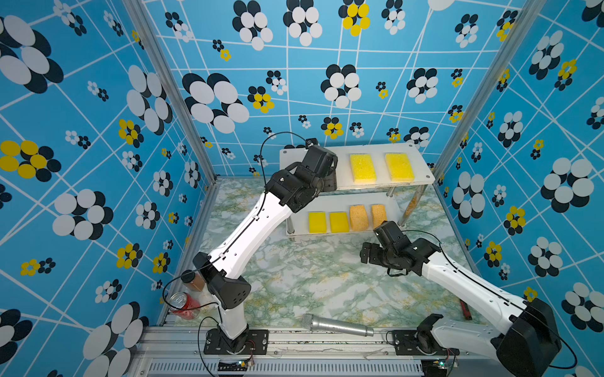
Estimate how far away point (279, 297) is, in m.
0.846
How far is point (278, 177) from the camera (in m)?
0.487
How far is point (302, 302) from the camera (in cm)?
83.7
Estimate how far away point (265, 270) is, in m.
0.911
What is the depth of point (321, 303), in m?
0.835
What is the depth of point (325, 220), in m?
0.974
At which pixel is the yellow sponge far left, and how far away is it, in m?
(316, 220), 0.972 m
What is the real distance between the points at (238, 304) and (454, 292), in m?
0.473
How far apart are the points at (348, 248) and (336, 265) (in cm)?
9.0
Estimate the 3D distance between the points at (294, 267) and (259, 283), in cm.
14.6
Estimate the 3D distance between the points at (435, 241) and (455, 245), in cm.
8.0
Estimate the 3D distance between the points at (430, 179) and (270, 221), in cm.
55.8
